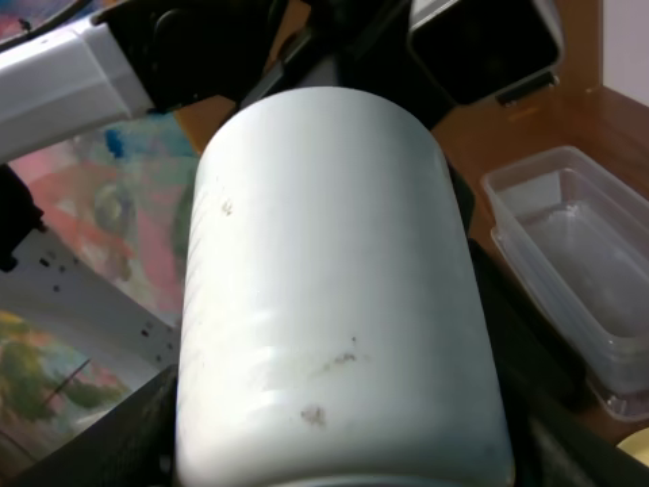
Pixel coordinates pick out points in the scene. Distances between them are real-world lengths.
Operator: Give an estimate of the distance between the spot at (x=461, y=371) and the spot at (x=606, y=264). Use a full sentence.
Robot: The direct distance between the spot at (x=461, y=371) and the spot at (x=606, y=264) works out to 571mm.
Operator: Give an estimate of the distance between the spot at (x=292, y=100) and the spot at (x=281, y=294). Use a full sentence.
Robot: The direct distance between the spot at (x=292, y=100) and the spot at (x=281, y=294) works out to 48mm.
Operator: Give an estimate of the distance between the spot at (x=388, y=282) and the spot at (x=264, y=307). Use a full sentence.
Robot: The direct distance between the spot at (x=388, y=282) and the spot at (x=264, y=307) works out to 22mm.
